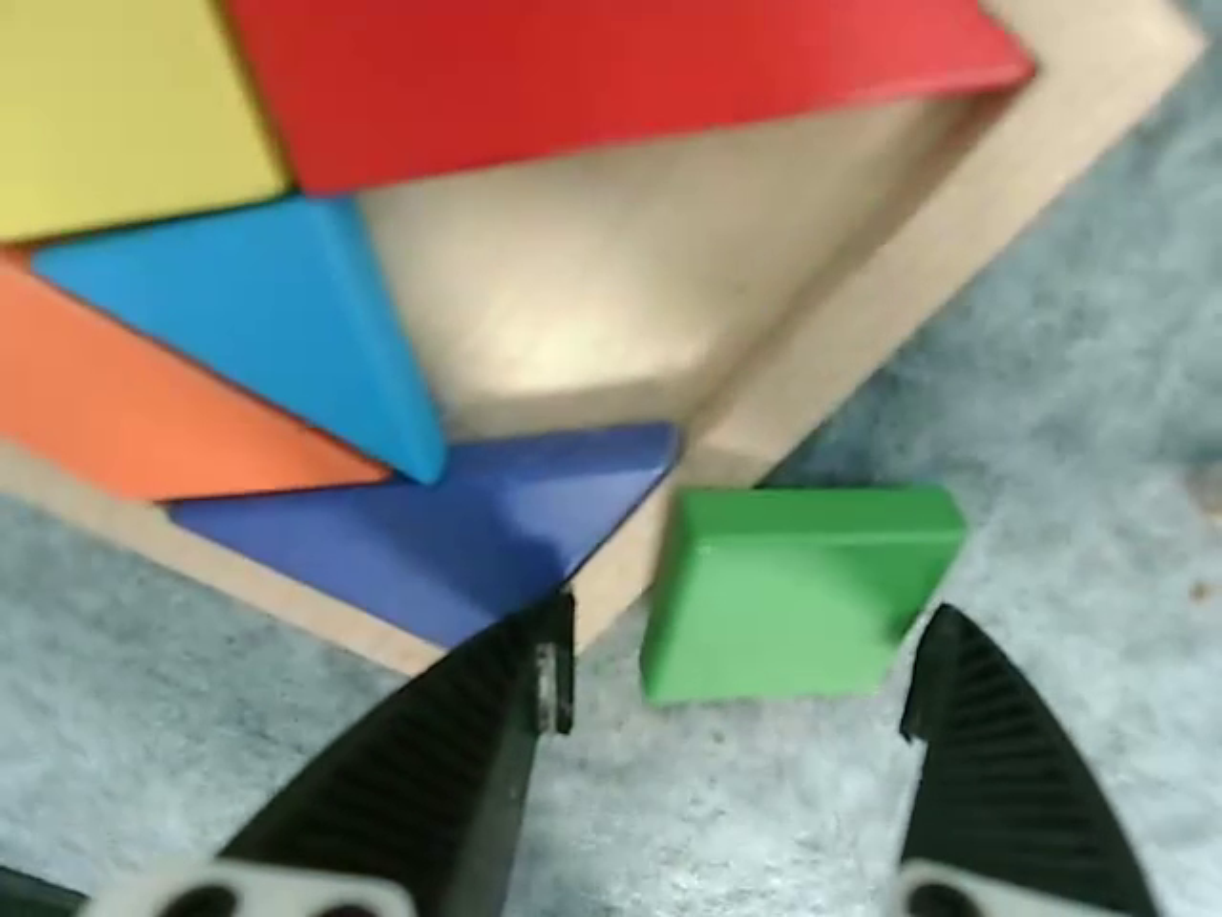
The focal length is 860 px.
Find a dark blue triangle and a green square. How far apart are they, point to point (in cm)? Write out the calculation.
Dark blue triangle: pixel (443, 558), depth ~ 11.3 cm
Green square: pixel (791, 593), depth ~ 10.5 cm
Offset across the image ~ 4.4 cm
Depth offset = 11.3 - 10.5 = 0.8 cm
Distance = sqrt(offset across the image**2 + depth offset**2) = sqrt(4.4**2 + 0.8**2) = 4.5 cm
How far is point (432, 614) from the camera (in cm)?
12.0
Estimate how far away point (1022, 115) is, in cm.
7.9
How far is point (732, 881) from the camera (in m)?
0.173
